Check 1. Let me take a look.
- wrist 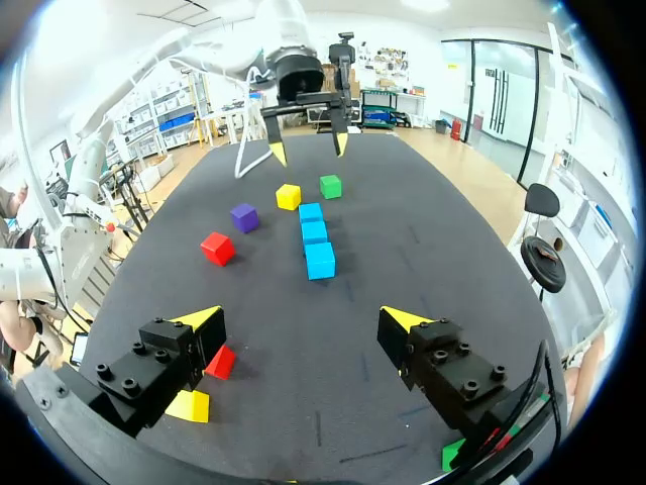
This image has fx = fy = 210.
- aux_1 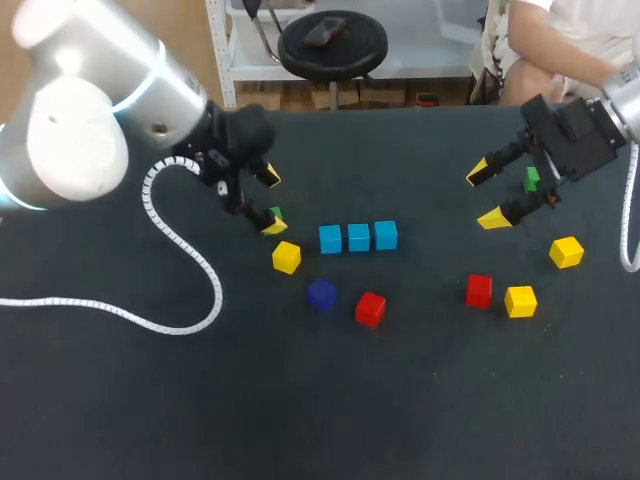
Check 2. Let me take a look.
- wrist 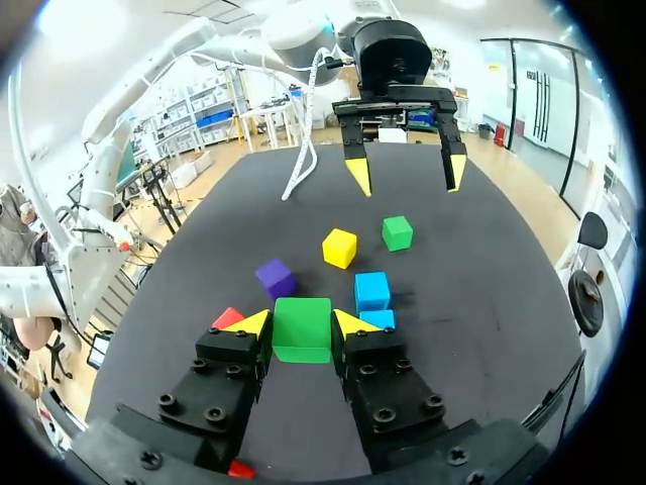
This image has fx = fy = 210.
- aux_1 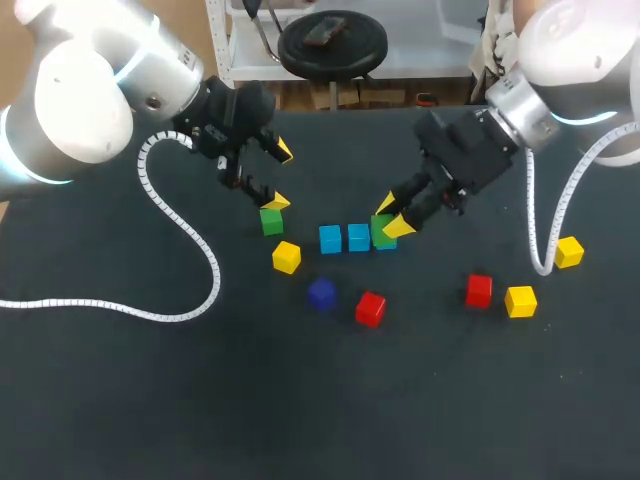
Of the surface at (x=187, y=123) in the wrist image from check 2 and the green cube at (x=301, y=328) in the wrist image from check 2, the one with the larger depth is the surface at (x=187, y=123) in the wrist image from check 2.
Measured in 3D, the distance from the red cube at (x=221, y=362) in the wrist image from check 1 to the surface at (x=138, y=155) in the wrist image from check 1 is four hundred thirty-nine centimetres.
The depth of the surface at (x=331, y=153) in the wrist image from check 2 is fifty-two centimetres.
